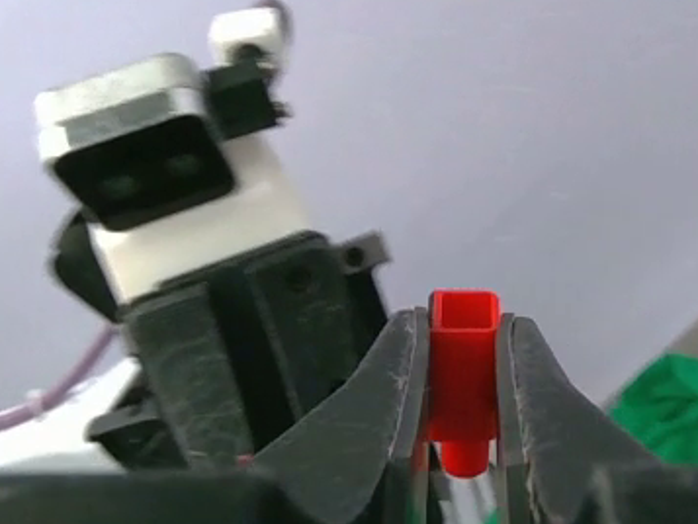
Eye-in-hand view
> What's the camera depth reading for point 560,423, in cm? Just the number.
9.1
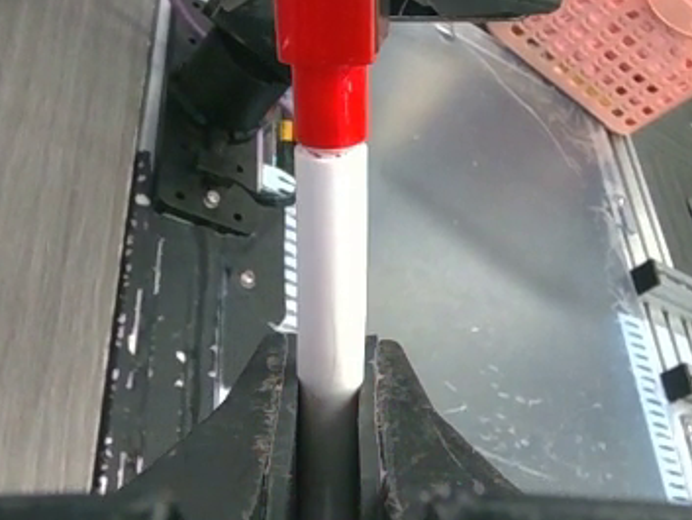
> What's the camera depth reading for point 340,263, in cm? Just the number.
10.7
